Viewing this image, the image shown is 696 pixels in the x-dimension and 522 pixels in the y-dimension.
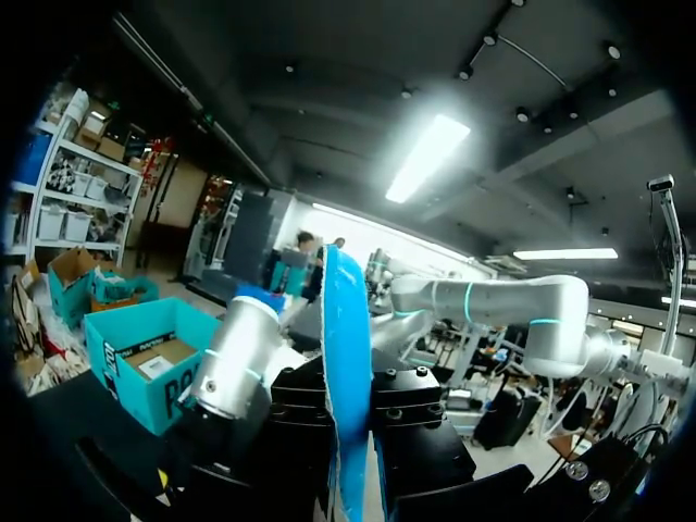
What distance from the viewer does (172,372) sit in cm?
32.4

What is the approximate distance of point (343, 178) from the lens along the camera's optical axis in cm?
381.0

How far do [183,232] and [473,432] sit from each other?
195.72 inches

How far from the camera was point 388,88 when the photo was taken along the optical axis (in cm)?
161.2

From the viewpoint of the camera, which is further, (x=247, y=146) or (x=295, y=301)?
(x=247, y=146)

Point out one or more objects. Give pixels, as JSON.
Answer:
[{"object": "shoebox", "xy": [147, 364]}, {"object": "insole", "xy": [346, 359]}]

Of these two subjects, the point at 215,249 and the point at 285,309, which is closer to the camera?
the point at 285,309

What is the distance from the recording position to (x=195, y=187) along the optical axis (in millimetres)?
3157

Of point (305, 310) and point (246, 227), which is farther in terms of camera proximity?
point (305, 310)

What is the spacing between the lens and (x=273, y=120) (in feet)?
8.284

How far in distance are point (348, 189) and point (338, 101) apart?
7.486 feet

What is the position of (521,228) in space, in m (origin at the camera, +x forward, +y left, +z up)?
(3.058, -2.782, 0.635)

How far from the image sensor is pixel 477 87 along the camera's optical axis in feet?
4.030

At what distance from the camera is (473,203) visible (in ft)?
9.943

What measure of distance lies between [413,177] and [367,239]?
2189 mm

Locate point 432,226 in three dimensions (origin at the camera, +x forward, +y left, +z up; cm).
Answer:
(423.2, -150.7, 77.9)

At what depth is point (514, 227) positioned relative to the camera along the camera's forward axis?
3118 mm

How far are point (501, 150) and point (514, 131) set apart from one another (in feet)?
1.149
